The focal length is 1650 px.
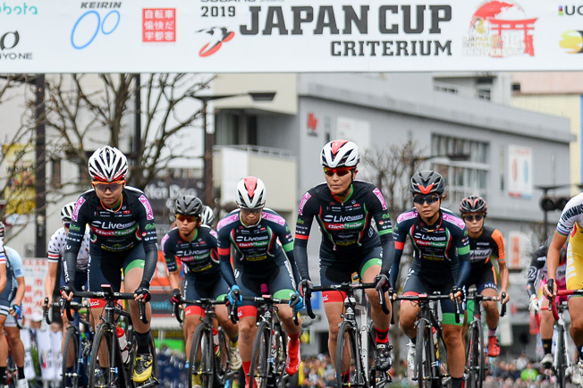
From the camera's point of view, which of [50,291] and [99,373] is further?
[50,291]

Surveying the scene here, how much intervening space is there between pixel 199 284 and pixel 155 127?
47538 millimetres

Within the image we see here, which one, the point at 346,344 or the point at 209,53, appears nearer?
the point at 346,344

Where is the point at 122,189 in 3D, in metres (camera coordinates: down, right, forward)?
(-0.03, -1.23, 11.98)

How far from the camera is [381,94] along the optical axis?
70.5 meters

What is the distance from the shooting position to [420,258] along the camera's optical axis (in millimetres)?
13555

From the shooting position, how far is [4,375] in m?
16.6

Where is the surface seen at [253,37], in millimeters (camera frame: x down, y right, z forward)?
(-2427, -592, 25690)

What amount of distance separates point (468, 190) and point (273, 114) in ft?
53.7

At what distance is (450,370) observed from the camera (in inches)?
520

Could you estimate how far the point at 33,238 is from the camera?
53.7 meters

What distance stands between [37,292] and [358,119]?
41366mm

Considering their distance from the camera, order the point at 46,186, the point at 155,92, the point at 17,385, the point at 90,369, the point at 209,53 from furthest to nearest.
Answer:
the point at 155,92, the point at 46,186, the point at 209,53, the point at 17,385, the point at 90,369

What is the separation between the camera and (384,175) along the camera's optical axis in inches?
2479

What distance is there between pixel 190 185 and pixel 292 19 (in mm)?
28617

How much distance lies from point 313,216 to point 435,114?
6359cm

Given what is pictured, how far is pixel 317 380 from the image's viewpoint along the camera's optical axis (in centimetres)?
3580

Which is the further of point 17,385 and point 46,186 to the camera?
point 46,186

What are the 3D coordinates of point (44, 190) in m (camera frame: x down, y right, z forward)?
(-0.07, -5.28, 35.19)

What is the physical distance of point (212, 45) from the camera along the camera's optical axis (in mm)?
25758

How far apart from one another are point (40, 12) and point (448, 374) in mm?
14338

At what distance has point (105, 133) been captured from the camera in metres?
56.5

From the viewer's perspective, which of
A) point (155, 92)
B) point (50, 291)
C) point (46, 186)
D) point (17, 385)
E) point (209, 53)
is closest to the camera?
point (50, 291)
